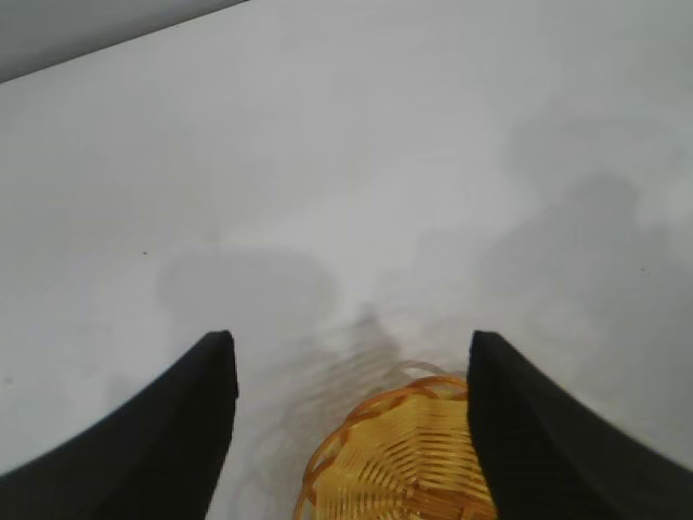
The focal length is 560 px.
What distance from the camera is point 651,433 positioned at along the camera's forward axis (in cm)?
23.4

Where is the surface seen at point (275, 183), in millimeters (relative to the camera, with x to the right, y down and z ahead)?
(-35, -28, 253)

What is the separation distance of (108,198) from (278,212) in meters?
0.077

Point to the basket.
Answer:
[406, 460]

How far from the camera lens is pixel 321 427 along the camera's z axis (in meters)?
0.229

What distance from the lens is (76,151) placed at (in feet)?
0.858

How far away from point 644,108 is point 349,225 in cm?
14.9

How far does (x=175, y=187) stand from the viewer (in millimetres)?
254

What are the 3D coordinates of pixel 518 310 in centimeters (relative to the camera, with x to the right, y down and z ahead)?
(7.1, 2.8, 24.3)

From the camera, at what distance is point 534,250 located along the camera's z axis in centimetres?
24.8

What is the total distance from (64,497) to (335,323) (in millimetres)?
175

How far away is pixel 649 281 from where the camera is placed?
24.7 cm

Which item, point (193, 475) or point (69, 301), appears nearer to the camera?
point (193, 475)

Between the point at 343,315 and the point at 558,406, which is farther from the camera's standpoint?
the point at 343,315

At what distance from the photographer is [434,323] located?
23.6 cm

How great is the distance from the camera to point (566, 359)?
0.240m

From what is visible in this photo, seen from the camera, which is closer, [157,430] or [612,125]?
[157,430]

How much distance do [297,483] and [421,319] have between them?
0.272 feet
